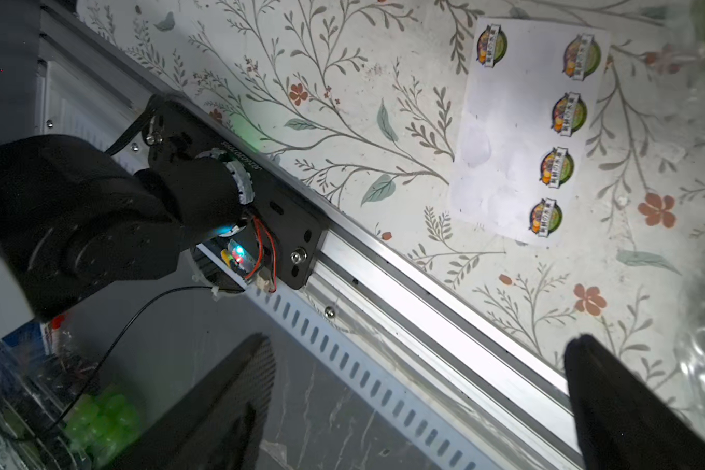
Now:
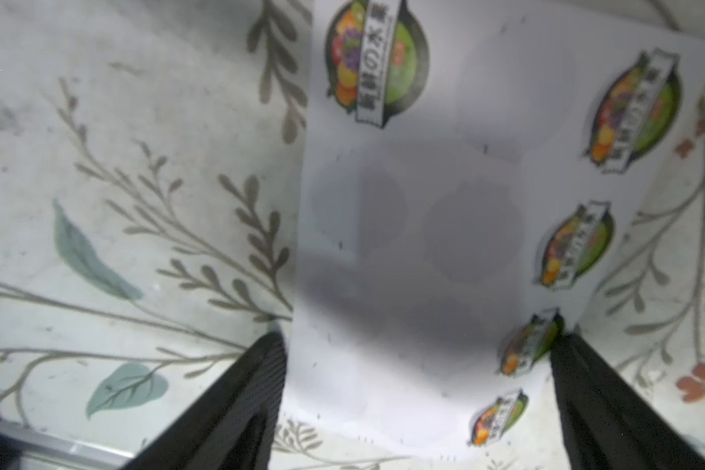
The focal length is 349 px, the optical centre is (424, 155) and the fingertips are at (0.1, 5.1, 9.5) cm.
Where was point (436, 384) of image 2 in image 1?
[511, 186]
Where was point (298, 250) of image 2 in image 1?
[461, 117]
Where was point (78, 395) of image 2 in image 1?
[361, 192]
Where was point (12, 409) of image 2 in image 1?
[336, 198]
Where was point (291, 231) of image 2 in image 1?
[454, 110]
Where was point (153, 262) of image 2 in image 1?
[405, 123]
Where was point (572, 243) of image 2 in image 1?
[566, 112]
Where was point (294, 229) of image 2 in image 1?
[458, 109]
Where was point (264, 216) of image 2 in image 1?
[445, 103]
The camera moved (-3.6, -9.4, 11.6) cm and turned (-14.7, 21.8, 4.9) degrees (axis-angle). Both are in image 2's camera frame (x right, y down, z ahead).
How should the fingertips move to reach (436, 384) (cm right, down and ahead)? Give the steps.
Match in image 1: (511, 186)
Lens distortion: small
With the camera's turn undone = (511, 186) rotated by (14.7, -21.8, -4.9) degrees = (374, 93)
Disparity in y = 93 - 384 = -291 px
Pixels from centre = 93 - 155 = -62 px
Depth = (focal length × move down - pixels from centre × move ahead) / disparity = (349 × (-9.4) - (-62) × 11.6) / (-291) = (-3280.6 - (-719.2)) / (-291) = -2561.4 / (-291) = 8.8 cm
Right of the camera ≈ 0.3 cm
Down from the camera ≈ 5.4 cm
Offset = (right, down, depth) - fingertips = (0.3, 5.4, 8.8) - (0.1, 5.1, 9.5) = (0.2, 0.3, -0.7) cm
Would the fingertips close on that exact spot? yes
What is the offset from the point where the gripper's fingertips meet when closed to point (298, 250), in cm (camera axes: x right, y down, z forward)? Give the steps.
Match in image 1: (461, 117)
Lens distortion: small
With the camera's turn undone = (461, 117) rotated by (14.7, -21.8, -4.9) degrees = (315, 20)
Disparity in y = 20 - 250 = -230 px
Pixels from centre = 20 - 155 = -135 px
Depth = (focal length × move down - pixels from centre × move ahead) / disparity = (349 × (-9.4) - (-135) × 11.6) / (-230) = (-3280.6 - (-1566)) / (-230) = -1714.6 / (-230) = 7.5 cm
Right of the camera = (x - centre x) × depth / focal length = (298 - 424) × 7.5 / 349 = -2.7 cm
Down from the camera = (y - centre y) × depth / focal length = (250 - 155) × 7.5 / 349 = 2.0 cm
Offset = (right, down, depth) - fingertips = (-2.7, 2.0, 7.5) - (0.1, 5.1, 9.5) = (-2.8, -3.1, -2.0) cm
Would the fingertips close on that exact spot? no
